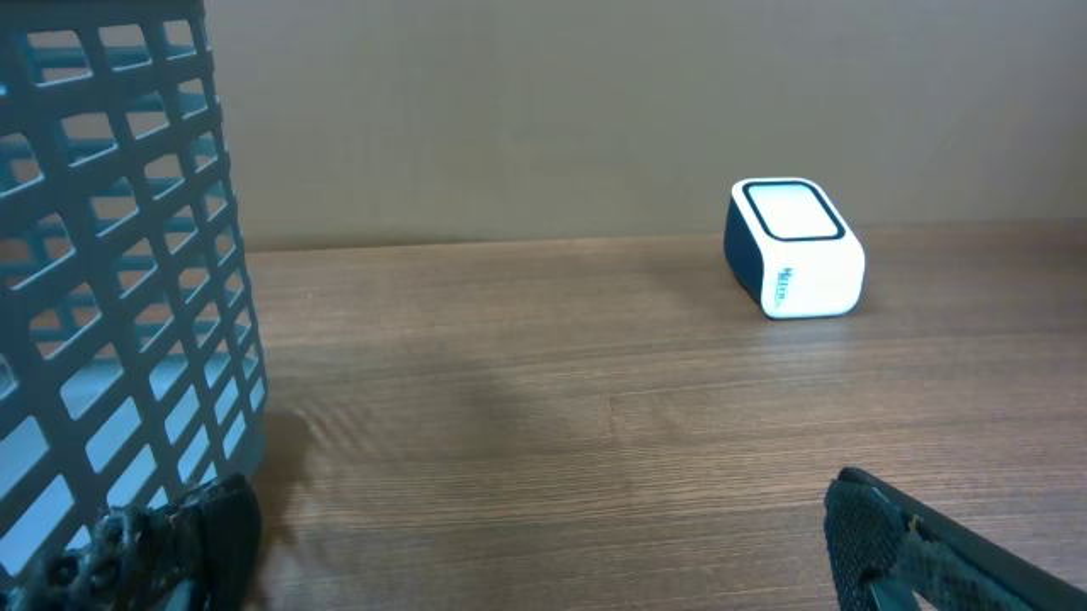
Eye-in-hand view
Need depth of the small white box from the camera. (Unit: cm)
45.0 cm
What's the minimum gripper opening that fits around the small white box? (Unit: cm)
12.1 cm
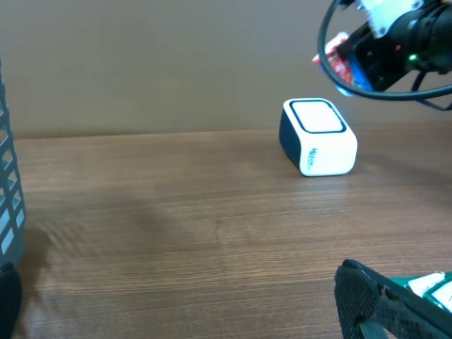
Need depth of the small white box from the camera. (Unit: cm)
44.9 cm
